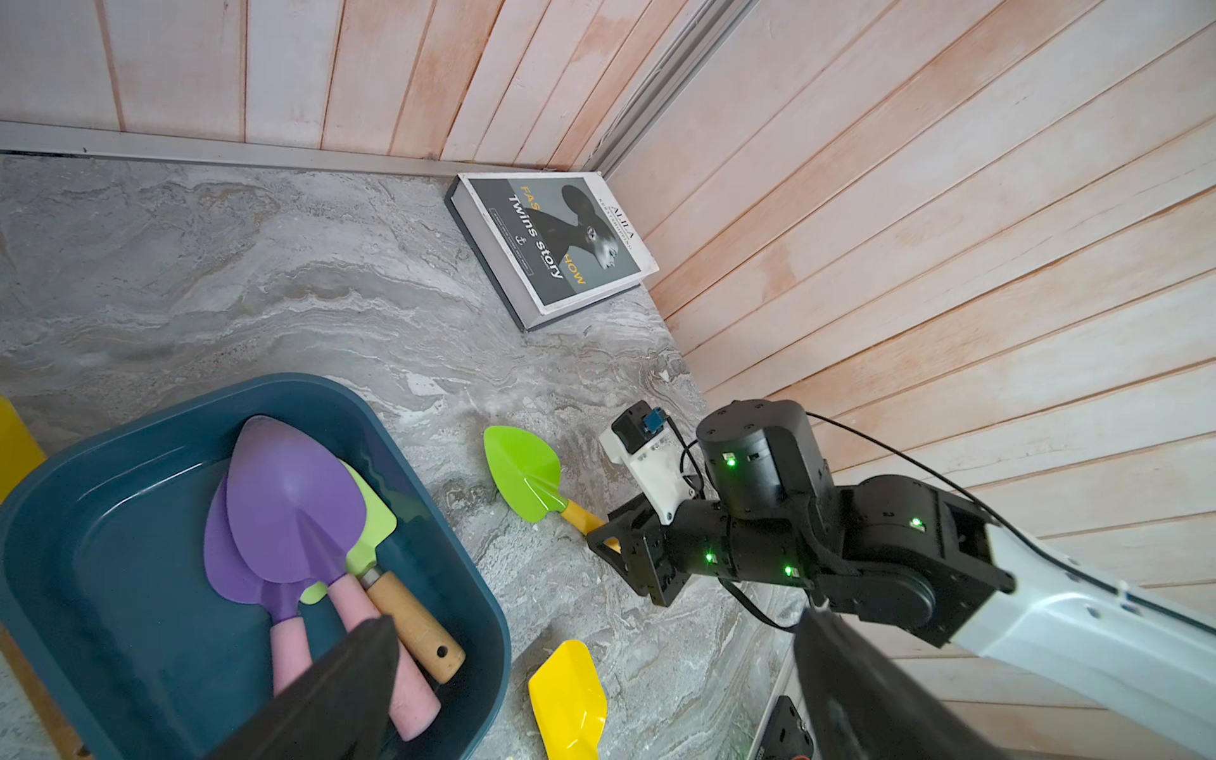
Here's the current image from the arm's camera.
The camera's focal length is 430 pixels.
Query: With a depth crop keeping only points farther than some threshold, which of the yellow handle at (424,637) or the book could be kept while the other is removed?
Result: the book
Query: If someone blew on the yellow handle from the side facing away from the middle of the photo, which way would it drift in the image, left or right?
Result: right
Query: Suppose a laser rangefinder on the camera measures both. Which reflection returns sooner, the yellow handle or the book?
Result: the yellow handle
